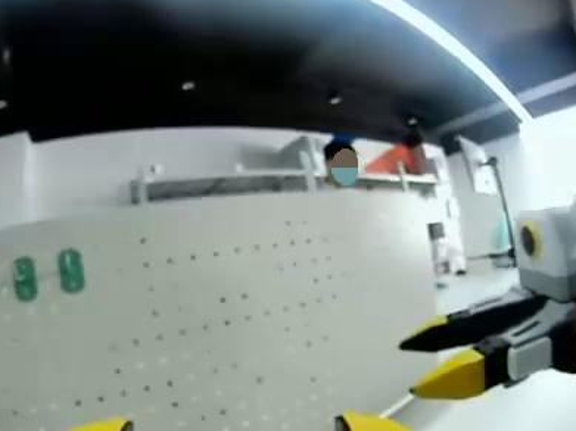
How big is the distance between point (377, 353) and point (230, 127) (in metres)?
3.035

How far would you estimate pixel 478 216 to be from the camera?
4480mm

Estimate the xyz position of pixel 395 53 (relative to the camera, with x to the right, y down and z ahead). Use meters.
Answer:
(1.172, -1.712, 2.833)

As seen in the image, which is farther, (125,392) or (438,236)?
(438,236)

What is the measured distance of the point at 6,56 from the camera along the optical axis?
4.353ft

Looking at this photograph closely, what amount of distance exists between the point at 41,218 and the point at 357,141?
12.322 feet

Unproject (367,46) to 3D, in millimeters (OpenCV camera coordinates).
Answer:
(830, -1663, 2680)

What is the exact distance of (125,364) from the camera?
25.5cm

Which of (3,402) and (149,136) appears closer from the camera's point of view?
(3,402)

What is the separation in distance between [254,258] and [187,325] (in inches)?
4.26

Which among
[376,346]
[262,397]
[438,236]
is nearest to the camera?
[262,397]

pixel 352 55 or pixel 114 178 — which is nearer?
pixel 114 178

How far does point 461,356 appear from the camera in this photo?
0.159 m

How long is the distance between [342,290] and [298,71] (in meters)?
2.788

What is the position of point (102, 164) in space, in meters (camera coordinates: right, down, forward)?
(-1.619, -0.529, 2.439)

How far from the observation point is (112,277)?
0.883 feet

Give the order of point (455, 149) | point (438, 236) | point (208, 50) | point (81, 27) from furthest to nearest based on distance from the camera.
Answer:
point (455, 149), point (438, 236), point (208, 50), point (81, 27)

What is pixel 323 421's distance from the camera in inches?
14.24

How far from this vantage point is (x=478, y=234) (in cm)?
443.1

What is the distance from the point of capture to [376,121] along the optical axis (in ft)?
12.915

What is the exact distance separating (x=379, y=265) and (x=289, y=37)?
2.487 m

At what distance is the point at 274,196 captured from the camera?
39.1 cm

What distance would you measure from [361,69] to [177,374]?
3315 mm
